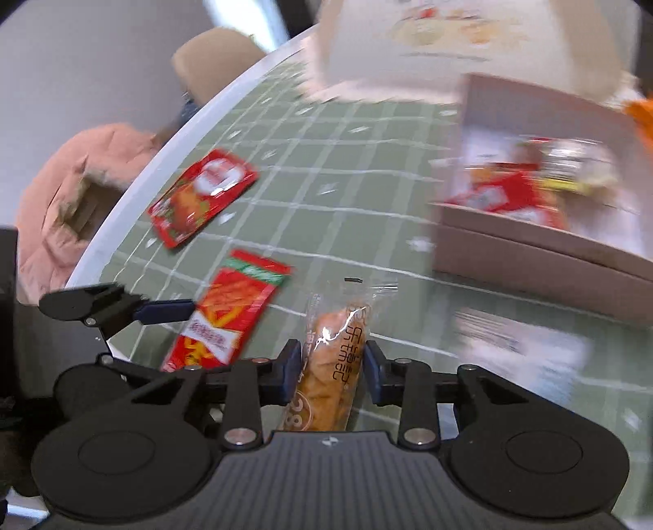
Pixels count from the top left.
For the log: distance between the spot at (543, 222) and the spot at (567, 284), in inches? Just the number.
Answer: 1.8
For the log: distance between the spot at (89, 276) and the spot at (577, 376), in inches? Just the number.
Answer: 21.2
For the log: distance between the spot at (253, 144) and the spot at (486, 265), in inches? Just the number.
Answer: 12.6
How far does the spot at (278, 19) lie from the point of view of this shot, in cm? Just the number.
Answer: 238.0
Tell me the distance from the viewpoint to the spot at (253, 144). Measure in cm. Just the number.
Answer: 36.4
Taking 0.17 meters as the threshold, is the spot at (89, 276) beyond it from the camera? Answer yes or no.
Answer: yes
